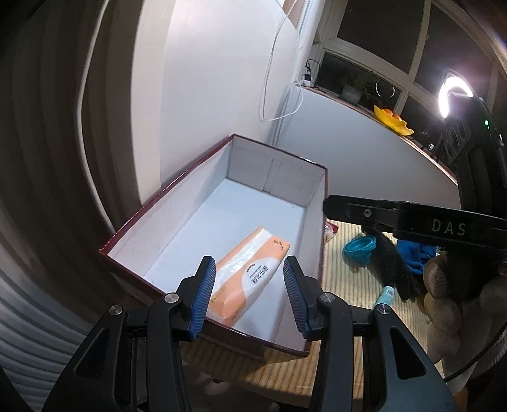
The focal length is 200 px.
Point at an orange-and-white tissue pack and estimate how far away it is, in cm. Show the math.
Pixel: (250, 265)
Opposite edges: (220, 260), (262, 290)
Span in pixels = √((262 − 220)² + (290 − 260)²) = 52 px
Real span ≈ 4.6 cm
Distance = focal length × real span ÷ span in pixels = 200 × 4.6 ÷ 52 = 17.7 cm
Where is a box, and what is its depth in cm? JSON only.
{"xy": [243, 185], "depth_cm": 41.0}
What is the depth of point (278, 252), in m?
0.188
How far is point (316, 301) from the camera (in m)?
0.075
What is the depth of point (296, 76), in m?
0.640
